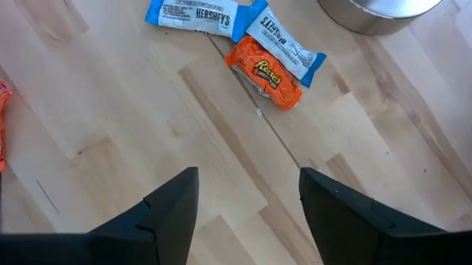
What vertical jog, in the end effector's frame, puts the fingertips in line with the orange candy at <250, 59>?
42 mm up
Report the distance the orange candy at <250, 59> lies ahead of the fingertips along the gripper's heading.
143 mm
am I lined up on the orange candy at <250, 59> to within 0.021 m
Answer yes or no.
no
